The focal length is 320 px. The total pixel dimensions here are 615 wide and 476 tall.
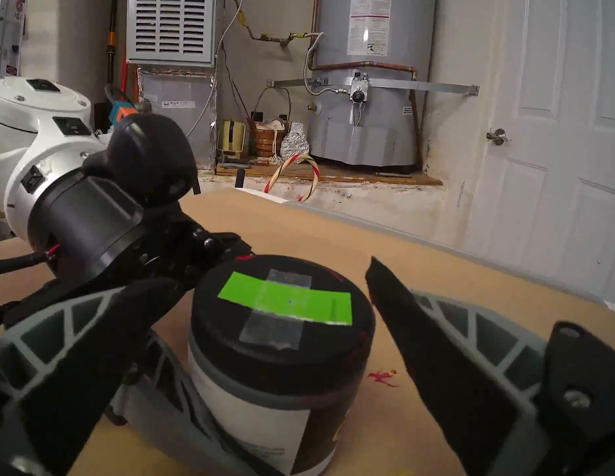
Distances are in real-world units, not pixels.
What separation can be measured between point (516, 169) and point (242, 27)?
5.332 feet

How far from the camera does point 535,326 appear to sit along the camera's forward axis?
26.7 cm

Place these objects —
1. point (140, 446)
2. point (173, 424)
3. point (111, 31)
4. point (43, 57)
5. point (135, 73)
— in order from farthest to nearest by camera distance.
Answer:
point (111, 31)
point (135, 73)
point (43, 57)
point (140, 446)
point (173, 424)

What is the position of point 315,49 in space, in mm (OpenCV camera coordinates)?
(58, -974, 1545)

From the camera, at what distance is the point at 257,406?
0.100m

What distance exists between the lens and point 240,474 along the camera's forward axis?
4.39 inches

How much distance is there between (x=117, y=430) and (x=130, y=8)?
57.20 inches

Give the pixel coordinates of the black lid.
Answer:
(282,312)

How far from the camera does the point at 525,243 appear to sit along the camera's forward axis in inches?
48.03

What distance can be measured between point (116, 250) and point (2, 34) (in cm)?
120.2

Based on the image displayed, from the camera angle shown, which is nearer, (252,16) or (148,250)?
(148,250)

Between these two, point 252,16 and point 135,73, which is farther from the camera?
point 252,16

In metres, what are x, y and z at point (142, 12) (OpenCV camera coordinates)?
(-0.638, -0.881, 1.036)

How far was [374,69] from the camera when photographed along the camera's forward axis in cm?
142.6

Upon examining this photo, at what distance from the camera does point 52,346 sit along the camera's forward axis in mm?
68

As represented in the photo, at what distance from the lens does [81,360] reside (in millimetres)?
68

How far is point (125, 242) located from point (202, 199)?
0.333 m

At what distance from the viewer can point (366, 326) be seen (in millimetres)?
110
